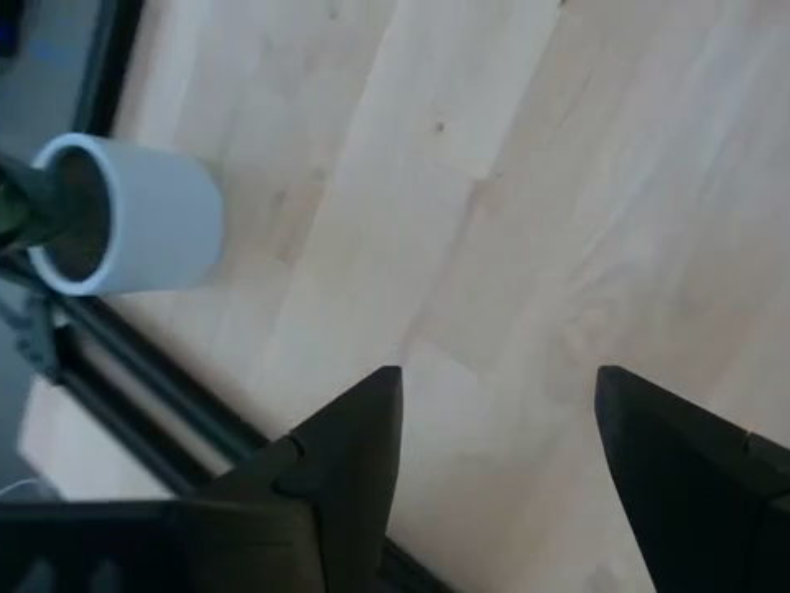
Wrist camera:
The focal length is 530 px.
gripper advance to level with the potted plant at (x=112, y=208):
20 cm.
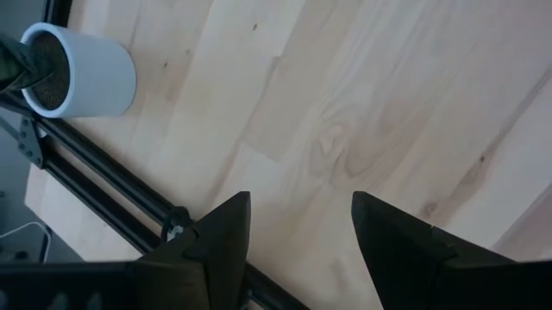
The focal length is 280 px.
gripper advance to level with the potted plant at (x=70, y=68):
19 cm.
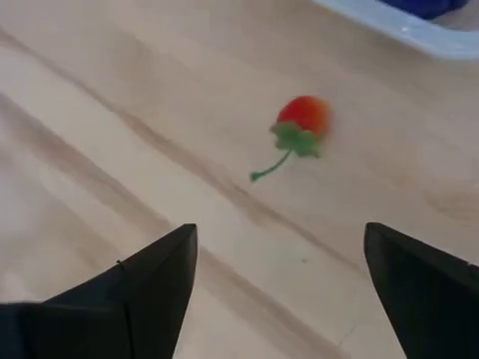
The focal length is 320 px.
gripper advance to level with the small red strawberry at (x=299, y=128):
6 cm.
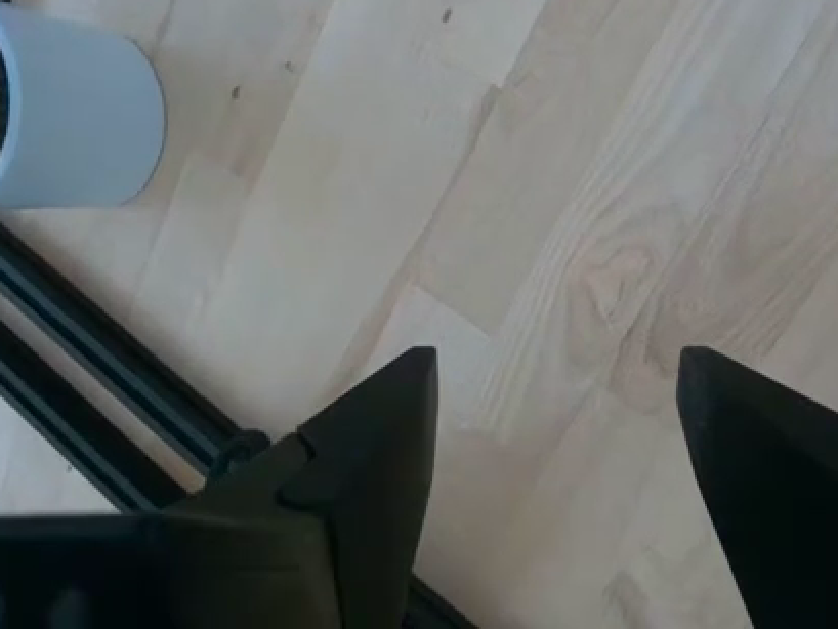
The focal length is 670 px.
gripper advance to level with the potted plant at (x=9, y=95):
19 cm.
